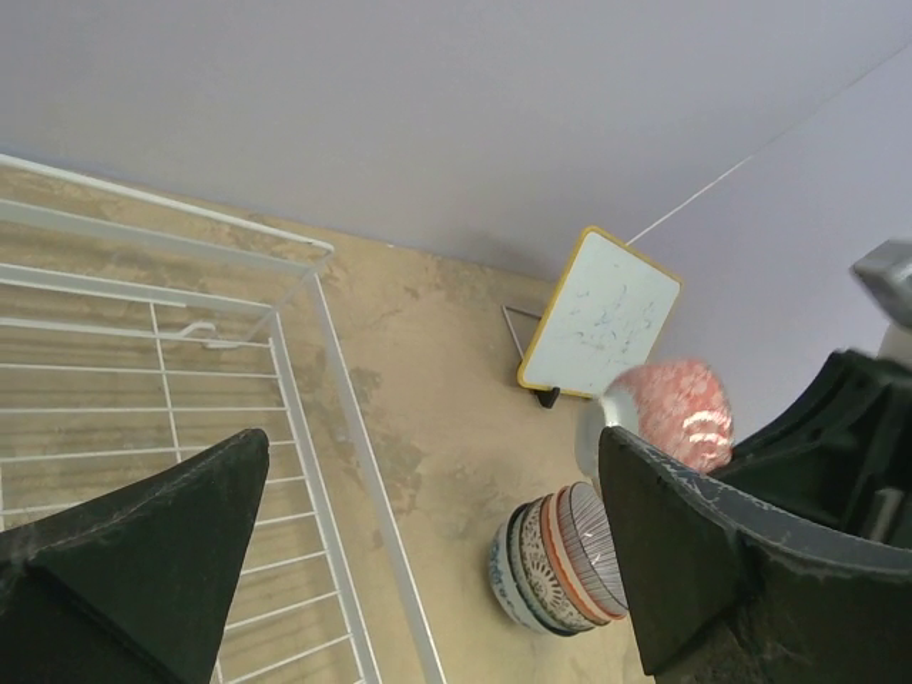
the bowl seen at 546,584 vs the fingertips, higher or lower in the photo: lower
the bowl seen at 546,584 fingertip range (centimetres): 34.5
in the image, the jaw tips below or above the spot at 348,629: above
